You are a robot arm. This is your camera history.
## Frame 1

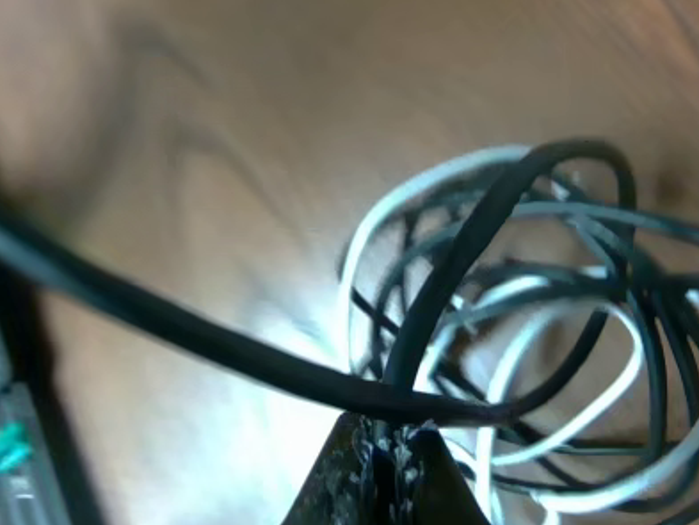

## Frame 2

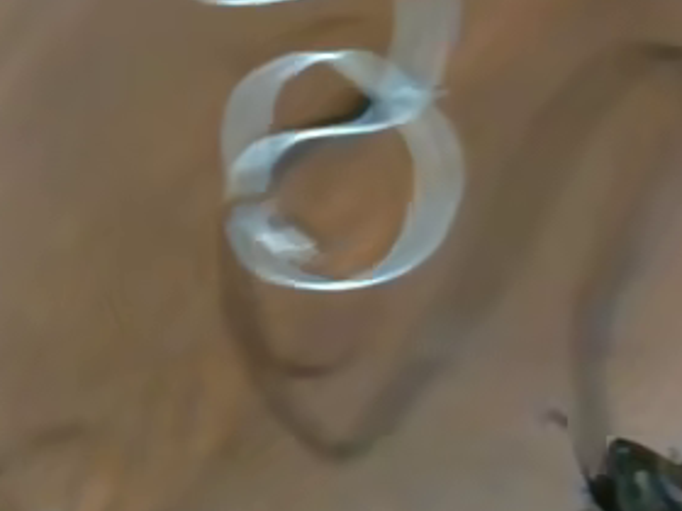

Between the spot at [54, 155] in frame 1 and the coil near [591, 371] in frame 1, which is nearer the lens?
The coil near [591, 371] in frame 1 is the nearer one.
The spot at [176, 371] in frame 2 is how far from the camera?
16.2 inches.
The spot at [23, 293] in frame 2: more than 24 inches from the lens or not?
No
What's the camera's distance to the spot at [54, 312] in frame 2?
Roughly 17.0 inches.
